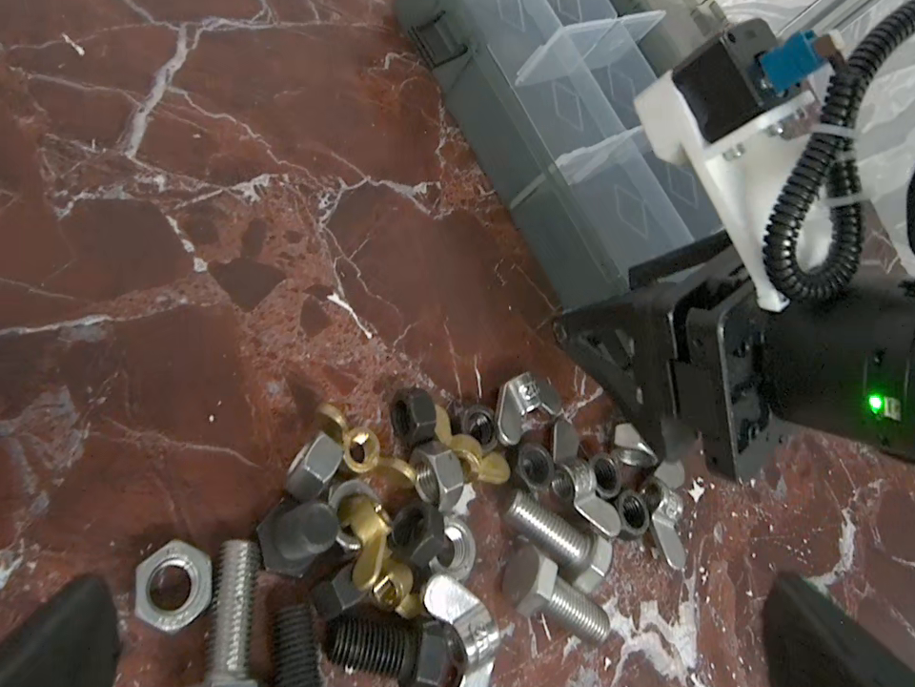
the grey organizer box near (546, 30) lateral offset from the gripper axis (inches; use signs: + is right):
+2.4
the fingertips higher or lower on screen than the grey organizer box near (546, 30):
lower
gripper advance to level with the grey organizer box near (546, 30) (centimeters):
31.6
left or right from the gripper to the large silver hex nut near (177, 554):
left
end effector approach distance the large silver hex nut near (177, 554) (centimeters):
8.7
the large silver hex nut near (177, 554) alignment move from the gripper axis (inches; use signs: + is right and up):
(-3.5, -3.8)
